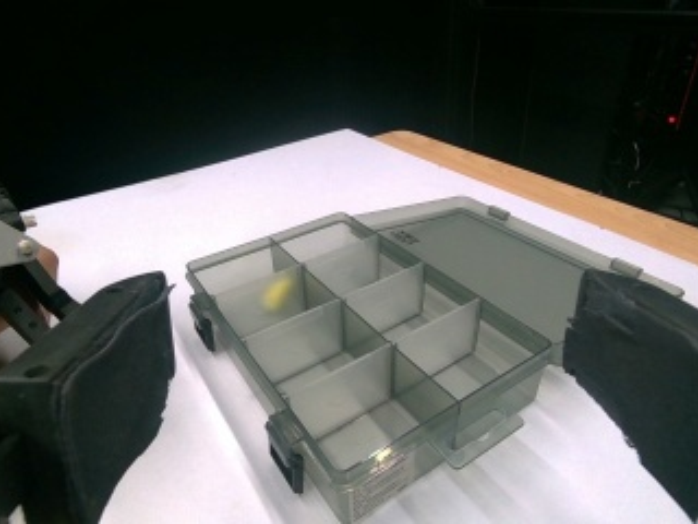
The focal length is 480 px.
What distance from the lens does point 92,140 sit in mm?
790

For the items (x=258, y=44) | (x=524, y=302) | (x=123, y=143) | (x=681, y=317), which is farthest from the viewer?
(x=258, y=44)

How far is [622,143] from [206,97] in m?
1.413

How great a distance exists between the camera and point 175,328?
0.329 meters

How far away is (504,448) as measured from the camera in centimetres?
23.7

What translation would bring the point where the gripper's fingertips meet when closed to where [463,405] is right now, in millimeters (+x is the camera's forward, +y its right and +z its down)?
(96, 45, 56)

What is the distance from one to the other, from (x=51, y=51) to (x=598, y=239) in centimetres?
79.4

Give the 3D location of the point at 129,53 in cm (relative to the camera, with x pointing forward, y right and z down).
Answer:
(78.4, -37.1, -35.3)

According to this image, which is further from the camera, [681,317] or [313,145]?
[313,145]

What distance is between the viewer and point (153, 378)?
3.21 inches

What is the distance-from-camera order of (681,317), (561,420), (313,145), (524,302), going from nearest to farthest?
(681,317), (561,420), (524,302), (313,145)

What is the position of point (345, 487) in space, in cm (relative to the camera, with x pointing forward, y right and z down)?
(18.3, -0.1, 8.8)

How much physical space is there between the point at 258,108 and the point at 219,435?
86.6 cm

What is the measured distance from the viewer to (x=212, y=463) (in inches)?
9.27

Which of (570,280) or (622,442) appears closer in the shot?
(622,442)

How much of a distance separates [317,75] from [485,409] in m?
1.001

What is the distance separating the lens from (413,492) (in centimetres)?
21.9

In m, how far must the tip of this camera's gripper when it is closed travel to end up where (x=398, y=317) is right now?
0.209

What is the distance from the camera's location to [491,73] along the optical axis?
1.454m

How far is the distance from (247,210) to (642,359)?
44.0cm

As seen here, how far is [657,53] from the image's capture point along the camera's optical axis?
159.1 cm

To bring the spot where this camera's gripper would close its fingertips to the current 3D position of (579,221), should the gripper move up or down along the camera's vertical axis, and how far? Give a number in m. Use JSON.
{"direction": "up", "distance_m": 0.042}

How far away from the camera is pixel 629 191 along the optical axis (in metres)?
1.670

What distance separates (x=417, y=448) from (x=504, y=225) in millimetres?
270

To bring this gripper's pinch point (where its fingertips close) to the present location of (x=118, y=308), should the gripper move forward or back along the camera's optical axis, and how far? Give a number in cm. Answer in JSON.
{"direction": "back", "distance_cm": 3.9}

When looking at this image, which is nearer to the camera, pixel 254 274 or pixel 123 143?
pixel 254 274

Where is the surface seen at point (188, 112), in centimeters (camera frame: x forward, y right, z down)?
(89.1, -30.6, -28.5)
